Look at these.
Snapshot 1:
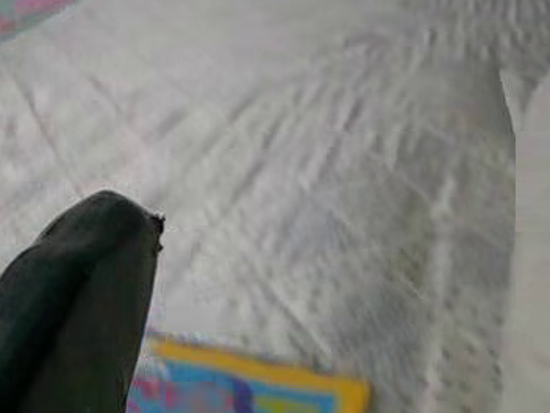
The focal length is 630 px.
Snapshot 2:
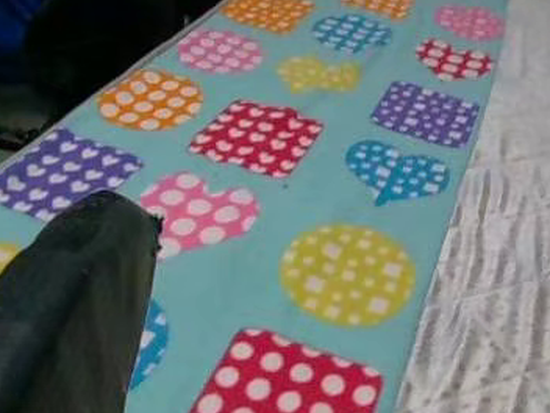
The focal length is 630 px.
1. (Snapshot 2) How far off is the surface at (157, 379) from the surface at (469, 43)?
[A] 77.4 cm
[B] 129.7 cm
A
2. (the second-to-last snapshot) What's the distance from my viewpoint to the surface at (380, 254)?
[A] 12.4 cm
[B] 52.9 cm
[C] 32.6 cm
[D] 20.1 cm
B
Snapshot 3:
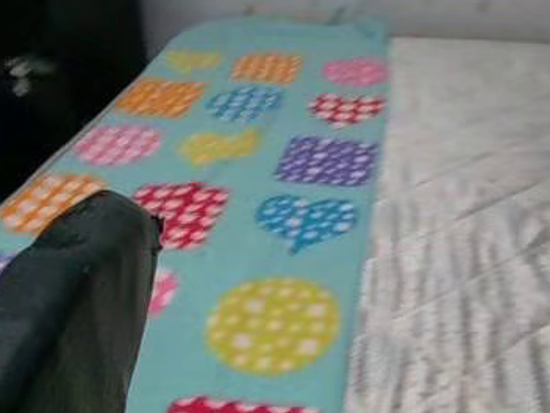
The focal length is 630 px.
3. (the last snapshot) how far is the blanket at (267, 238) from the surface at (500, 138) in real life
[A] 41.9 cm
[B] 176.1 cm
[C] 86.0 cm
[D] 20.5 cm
A
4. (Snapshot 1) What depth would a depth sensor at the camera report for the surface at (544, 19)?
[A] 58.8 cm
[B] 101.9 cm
B
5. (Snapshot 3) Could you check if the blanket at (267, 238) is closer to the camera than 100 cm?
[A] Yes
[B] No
A
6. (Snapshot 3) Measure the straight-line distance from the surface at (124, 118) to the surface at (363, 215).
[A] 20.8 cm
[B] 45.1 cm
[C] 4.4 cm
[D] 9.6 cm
B
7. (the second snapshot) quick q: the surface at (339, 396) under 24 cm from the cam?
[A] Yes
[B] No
B
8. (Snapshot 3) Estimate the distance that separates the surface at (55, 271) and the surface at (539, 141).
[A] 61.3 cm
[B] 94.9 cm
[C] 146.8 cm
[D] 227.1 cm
B
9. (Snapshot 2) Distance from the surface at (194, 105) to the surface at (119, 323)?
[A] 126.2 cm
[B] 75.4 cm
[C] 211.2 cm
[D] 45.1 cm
B
